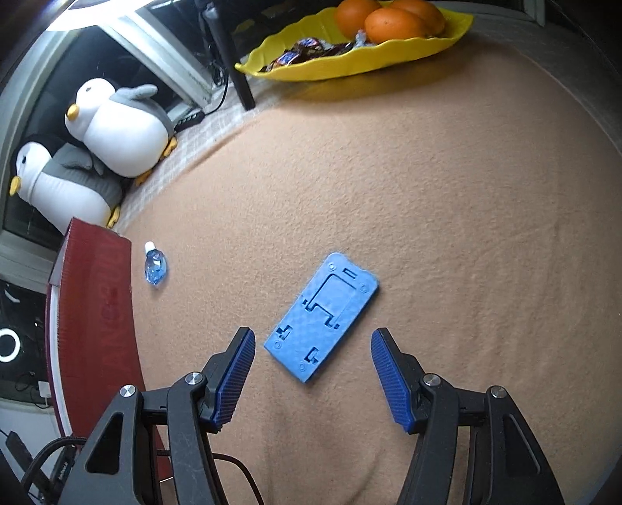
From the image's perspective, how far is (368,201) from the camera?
0.156 metres

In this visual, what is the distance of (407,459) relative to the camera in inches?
4.12

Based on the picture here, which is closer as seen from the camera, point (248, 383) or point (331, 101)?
point (248, 383)

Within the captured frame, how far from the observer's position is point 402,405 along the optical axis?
0.070 meters

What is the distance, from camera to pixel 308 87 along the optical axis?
0.216 meters

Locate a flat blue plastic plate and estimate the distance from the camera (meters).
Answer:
(323, 316), 0.142 meters

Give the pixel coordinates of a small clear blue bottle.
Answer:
(156, 265)

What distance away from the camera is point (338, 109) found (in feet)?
0.623

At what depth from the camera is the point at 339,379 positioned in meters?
0.135

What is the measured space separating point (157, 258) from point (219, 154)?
13.3cm

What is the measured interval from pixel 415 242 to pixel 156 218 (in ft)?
0.951

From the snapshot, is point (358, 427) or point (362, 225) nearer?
point (358, 427)

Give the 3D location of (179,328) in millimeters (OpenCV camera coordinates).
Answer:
(-123, 54, 193)

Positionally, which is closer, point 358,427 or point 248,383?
point 358,427

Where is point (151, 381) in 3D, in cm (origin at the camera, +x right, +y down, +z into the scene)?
(-17.2, 11.9, 19.4)

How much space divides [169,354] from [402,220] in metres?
0.230

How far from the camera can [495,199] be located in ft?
0.403

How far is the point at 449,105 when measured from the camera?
15.0 cm

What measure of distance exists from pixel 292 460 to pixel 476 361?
0.449 feet
